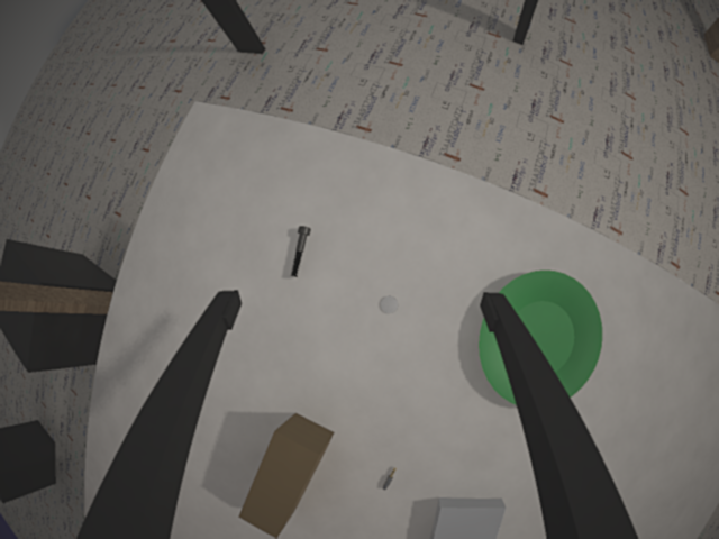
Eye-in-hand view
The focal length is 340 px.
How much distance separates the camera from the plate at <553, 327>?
About 33.9 cm.
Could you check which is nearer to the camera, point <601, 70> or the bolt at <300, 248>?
The bolt at <300, 248>.
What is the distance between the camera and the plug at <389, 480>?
About 34.5 cm.
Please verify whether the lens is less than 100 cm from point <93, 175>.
No.
